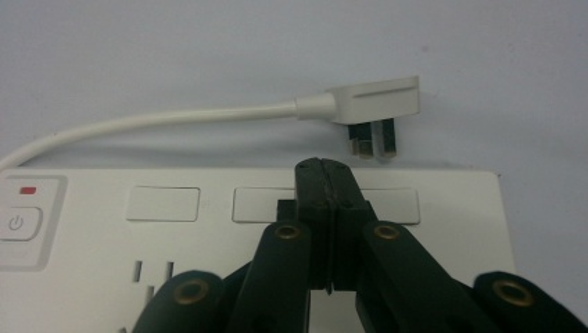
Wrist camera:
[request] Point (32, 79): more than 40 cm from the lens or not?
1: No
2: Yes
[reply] 1
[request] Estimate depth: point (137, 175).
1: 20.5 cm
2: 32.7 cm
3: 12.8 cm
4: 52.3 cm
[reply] 3
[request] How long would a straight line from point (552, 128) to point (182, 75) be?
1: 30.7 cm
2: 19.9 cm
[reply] 2
